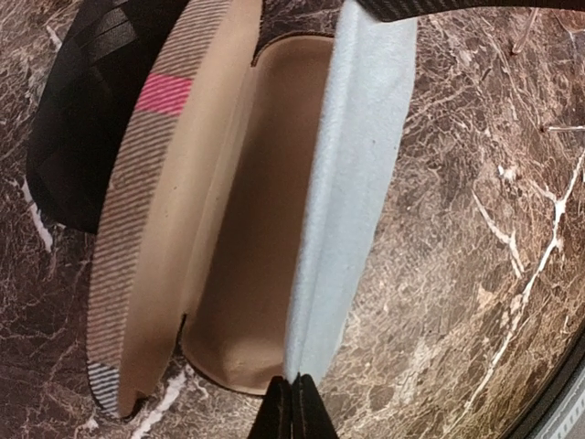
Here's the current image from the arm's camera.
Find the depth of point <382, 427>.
Maybe 14.8 centimetres.
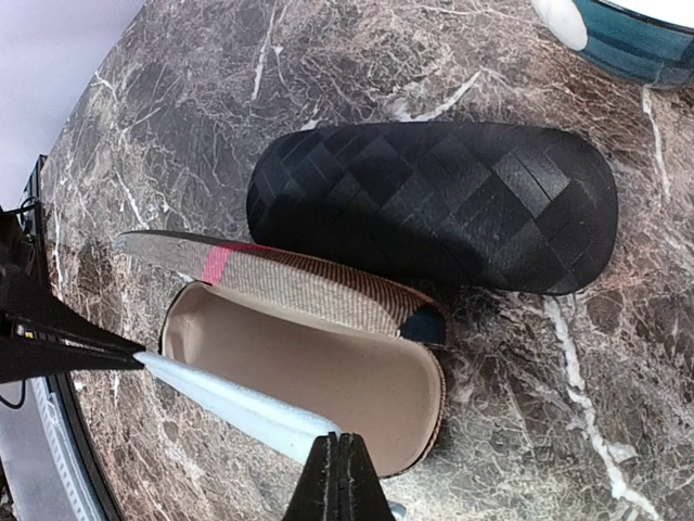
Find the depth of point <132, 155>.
Maybe 29.6 centimetres.
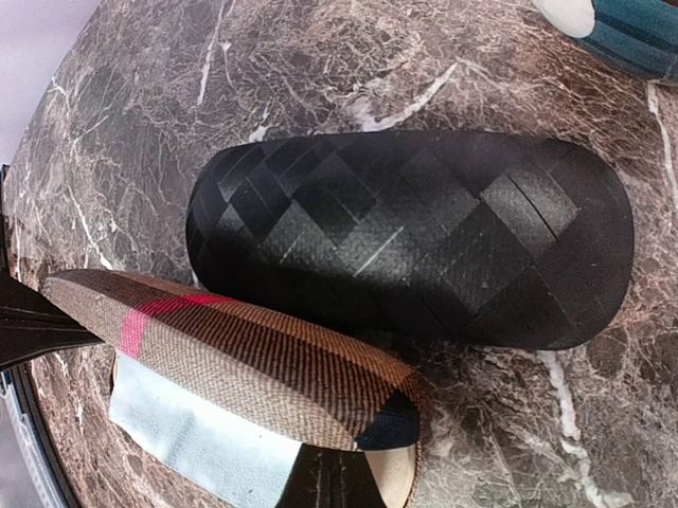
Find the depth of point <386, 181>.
Maybe 9.6 centimetres.
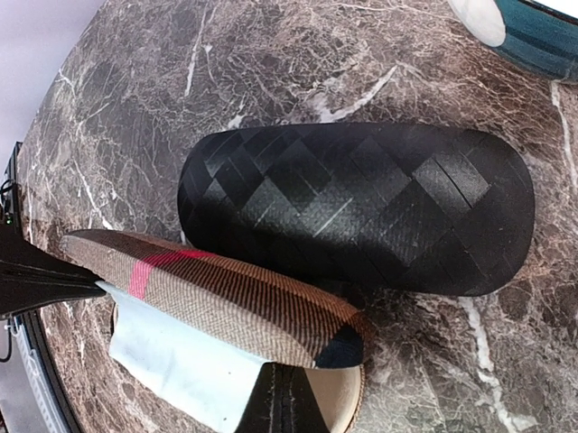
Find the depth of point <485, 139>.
Maybe 8.9 centimetres.
